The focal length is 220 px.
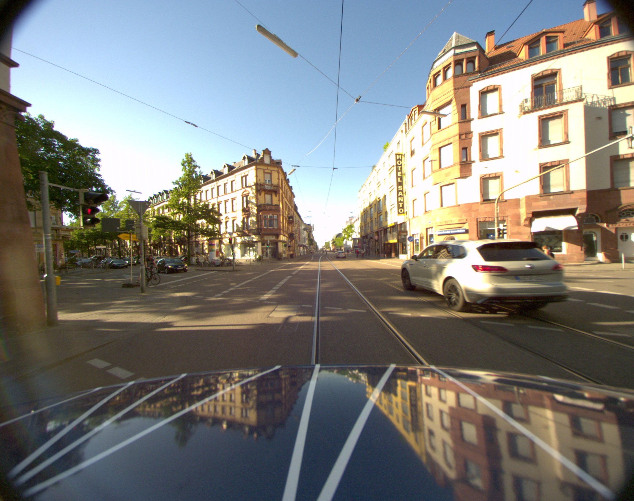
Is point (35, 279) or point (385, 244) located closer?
point (35, 279)

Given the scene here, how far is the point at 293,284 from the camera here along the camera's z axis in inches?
441

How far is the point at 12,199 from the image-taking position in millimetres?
4534

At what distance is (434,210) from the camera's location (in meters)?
21.6

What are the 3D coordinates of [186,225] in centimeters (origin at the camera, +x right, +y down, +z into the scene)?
(-1962, -414, 3324)

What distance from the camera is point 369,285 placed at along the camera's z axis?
10.2 m

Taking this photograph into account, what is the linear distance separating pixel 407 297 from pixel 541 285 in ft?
13.6

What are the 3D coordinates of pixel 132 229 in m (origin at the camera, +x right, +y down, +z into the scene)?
(-8.10, -1.01, 9.72)

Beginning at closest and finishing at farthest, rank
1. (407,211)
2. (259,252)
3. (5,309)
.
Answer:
(5,309), (407,211), (259,252)

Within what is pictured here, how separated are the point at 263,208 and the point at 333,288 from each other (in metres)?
29.5

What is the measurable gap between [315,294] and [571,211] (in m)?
20.7

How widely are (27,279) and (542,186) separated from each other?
85.3 ft

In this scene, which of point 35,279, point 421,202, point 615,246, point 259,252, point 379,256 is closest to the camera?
point 35,279

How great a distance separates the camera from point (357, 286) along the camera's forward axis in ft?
33.1

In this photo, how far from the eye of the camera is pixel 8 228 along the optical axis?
14.5 ft

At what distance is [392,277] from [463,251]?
26.5 feet

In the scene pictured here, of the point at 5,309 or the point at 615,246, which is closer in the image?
the point at 5,309

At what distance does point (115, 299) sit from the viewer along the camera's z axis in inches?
364

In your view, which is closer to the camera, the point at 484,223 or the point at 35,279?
the point at 35,279

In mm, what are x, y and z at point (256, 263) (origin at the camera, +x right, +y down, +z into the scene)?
(-9110, 1613, 32971)

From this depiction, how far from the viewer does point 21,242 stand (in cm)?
462

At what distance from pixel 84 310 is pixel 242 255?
3315 cm

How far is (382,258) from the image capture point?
37116 millimetres
